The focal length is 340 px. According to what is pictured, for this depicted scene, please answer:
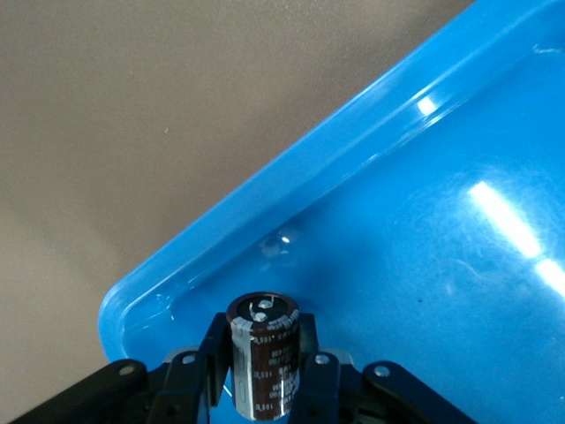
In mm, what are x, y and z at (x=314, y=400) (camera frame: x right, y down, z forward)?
(8, 48, 89)

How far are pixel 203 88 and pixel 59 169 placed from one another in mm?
99

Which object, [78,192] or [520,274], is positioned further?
[78,192]

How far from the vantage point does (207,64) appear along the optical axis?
15.5 cm

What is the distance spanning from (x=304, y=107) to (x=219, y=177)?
53mm

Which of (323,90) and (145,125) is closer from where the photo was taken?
(323,90)

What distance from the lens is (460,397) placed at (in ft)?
0.529

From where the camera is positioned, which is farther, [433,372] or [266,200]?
[433,372]

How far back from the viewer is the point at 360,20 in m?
0.136

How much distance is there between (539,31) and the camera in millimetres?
111

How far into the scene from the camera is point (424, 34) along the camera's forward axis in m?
0.131

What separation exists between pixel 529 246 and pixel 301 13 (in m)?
0.133

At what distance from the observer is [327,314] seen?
0.548ft

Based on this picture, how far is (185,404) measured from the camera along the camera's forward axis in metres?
0.088

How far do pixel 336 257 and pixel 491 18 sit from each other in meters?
0.104

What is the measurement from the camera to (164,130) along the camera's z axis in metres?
0.168

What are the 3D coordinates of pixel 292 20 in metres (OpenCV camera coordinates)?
(0.003, -0.081, 0.142)
